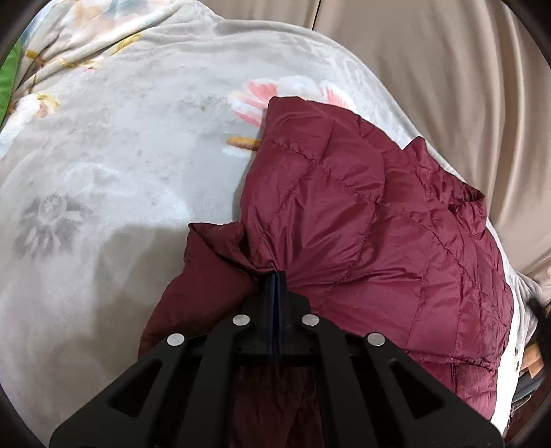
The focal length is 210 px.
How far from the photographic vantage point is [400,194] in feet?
0.574

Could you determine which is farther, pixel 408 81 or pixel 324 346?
pixel 408 81

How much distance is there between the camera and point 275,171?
137mm

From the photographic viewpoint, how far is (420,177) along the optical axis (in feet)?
0.741

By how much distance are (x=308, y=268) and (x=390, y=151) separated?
0.625 ft

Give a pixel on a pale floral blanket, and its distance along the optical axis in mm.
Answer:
(114, 165), 113 mm

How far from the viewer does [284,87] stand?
0.222 metres

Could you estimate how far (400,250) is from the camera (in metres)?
0.146

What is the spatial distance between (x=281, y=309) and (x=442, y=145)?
0.473 m

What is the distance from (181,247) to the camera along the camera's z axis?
4.15 inches

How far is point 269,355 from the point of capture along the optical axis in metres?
0.063

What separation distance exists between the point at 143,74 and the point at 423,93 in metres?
0.453

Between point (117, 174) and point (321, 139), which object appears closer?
point (117, 174)

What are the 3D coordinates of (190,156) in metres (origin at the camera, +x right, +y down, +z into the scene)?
(-0.062, -0.050, 0.142)

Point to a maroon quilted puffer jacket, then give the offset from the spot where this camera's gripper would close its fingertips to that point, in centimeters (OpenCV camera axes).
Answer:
(362,221), offset (6.5, -3.8, 1.8)

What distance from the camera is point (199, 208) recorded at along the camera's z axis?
0.404ft

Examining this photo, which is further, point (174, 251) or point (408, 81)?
point (408, 81)

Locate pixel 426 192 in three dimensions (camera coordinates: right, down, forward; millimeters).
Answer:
(196, -42, 220)

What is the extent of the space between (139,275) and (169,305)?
2.3cm
